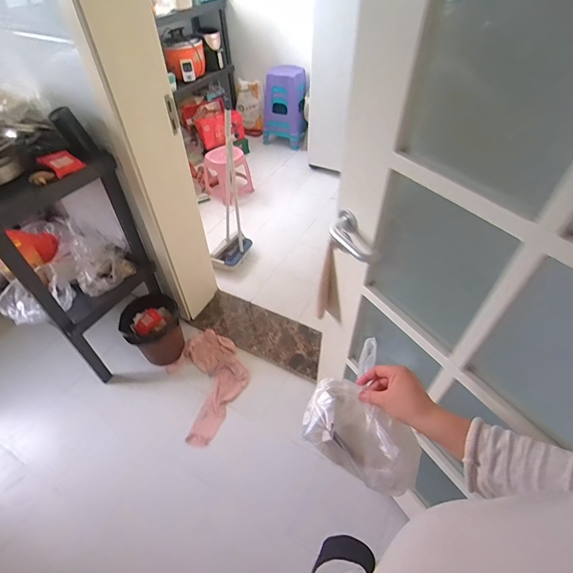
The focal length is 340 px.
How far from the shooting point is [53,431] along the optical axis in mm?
1473

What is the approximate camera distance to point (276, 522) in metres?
1.27

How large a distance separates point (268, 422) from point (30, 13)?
1845mm

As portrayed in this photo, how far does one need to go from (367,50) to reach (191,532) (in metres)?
1.57

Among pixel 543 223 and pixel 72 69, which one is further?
pixel 72 69

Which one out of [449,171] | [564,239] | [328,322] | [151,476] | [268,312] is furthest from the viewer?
[268,312]

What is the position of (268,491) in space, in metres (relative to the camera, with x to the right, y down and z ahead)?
(-0.071, 0.805, 1.339)

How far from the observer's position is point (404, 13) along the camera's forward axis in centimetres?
47.4

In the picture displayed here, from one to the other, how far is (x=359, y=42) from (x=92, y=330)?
5.027 feet

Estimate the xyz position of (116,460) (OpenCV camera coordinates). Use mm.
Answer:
(-715, 735, 1435)

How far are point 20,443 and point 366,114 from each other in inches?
70.24

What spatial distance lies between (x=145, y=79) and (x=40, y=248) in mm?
852

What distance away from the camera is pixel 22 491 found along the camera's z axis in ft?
4.34

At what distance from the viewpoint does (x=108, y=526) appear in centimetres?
128.8

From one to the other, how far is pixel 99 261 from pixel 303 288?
1128 millimetres

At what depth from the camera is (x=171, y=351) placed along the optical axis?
1705 mm

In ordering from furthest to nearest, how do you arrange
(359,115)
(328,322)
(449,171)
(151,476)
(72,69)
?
(151,476) > (72,69) > (328,322) > (359,115) > (449,171)

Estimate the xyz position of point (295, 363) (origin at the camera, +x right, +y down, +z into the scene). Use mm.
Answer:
(44, 389, 1727)

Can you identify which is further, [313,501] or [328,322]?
[313,501]

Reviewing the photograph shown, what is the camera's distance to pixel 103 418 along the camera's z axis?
1525 millimetres

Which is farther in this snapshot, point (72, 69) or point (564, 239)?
point (72, 69)

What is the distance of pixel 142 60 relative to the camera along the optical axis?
1103 mm

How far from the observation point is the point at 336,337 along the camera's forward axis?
44.52 inches
